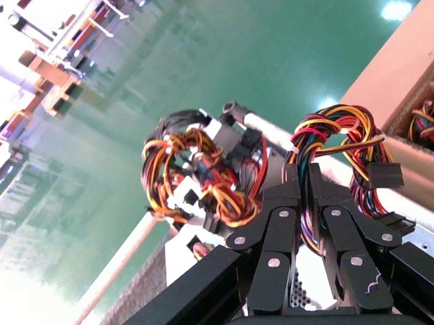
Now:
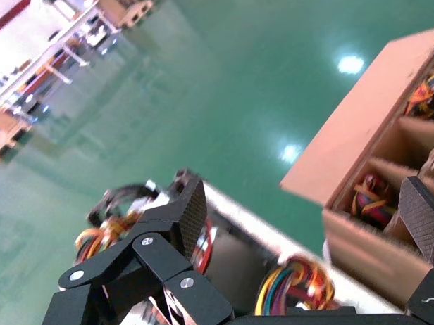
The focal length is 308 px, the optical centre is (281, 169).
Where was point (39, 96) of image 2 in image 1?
[85, 51]
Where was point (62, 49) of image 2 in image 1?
[103, 2]
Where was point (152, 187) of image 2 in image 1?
[204, 114]
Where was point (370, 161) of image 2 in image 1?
[431, 84]
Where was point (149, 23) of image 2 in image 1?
out of view
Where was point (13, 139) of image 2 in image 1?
[66, 93]
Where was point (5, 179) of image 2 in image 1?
[63, 130]
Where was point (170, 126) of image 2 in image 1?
[209, 77]
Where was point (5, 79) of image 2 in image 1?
[54, 35]
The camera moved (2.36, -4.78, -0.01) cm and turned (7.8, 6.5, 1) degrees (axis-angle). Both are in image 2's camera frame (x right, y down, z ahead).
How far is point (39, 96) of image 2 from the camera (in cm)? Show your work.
Match in image 1: (85, 51)
Lens distortion: small
Corrected for the turn = (85, 51) rotated by (-7.8, -6.5, -1) degrees = (40, 93)
Disparity in y = 93 − 96 = -3 px, too small to triangulate
Depth ≈ 458.2 cm
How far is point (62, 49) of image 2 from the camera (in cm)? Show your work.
Match in image 1: (103, 2)
Lens distortion: small
Corrected for the turn = (103, 2) rotated by (-7.8, -6.5, -1) degrees = (64, 46)
Disparity in y = 46 − 49 = -3 px, too small to triangulate
Depth ≈ 478.8 cm
